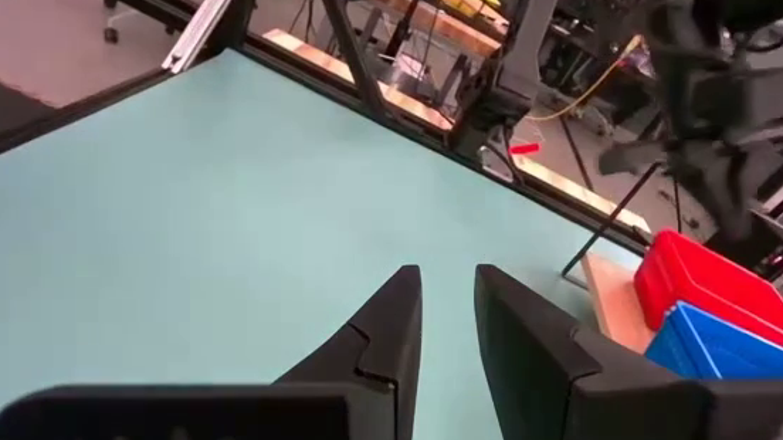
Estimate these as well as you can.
Does the blue basket seen at (702, 348) come before or after the image centre in a right-to-left scan? before
Measured horizontally, which side edge of the photo is a longer distance from the red basket seen at (682, 273): right or left? left
Which way should the red basket seen at (682, 273) be pushed to move it toward the middle of the photo, left or right? left
With col = int(2 * x / width), which index would the blue basket seen at (702, 348) get, column 0 or column 1? column 1
